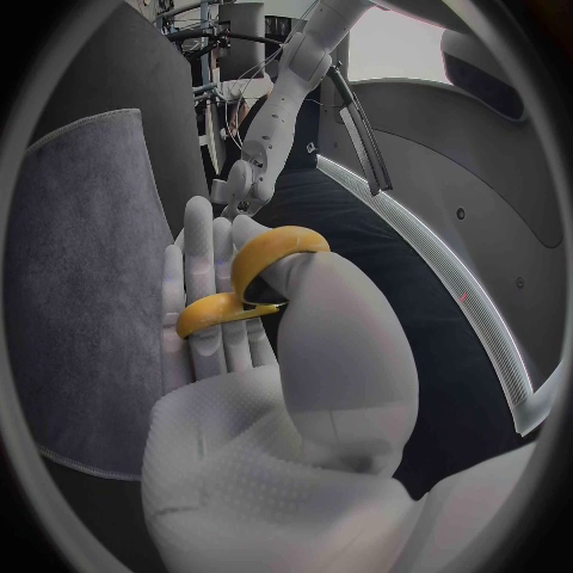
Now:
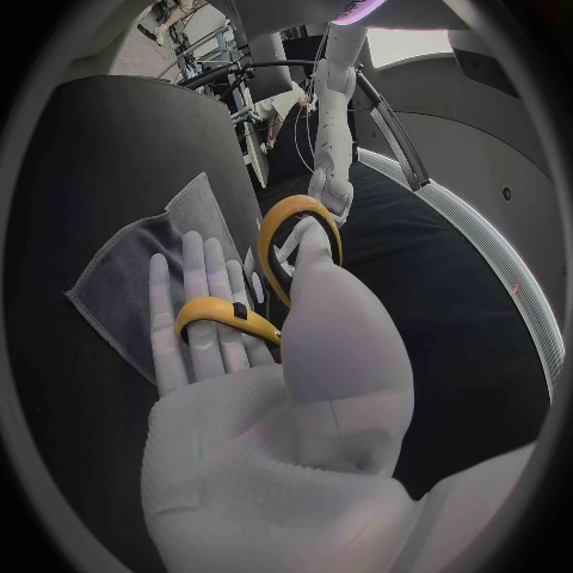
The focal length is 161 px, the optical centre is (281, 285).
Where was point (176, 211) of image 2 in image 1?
[81, 134]
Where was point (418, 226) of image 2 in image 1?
[370, 235]
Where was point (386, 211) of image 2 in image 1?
[339, 217]
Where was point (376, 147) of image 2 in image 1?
[335, 157]
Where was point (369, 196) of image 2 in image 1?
[325, 201]
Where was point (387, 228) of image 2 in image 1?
[339, 233]
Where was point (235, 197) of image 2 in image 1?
[176, 160]
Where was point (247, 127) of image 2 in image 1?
[209, 106]
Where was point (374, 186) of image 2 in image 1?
[329, 193]
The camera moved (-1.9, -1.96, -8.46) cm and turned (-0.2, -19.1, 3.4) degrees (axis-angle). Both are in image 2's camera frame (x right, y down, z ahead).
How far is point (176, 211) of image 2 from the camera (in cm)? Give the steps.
In image 1: (81, 134)
Lens distortion: too large to triangulate
Estimated depth ~ 19.6 cm
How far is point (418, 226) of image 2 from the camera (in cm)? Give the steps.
In image 1: (370, 235)
Lens distortion: too large to triangulate
Estimated depth ~ 105.1 cm
